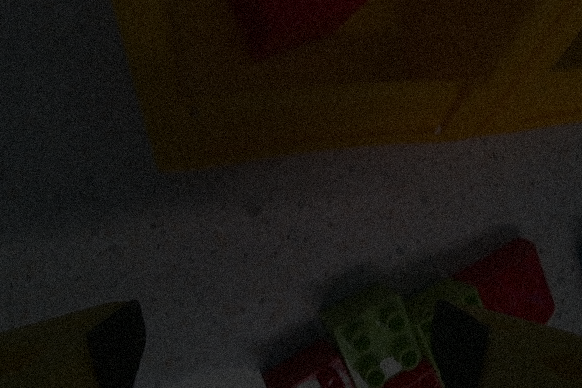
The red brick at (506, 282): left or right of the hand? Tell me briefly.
Confirmed: right.

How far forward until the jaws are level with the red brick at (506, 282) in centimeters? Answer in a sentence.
I'd say 6.3cm.

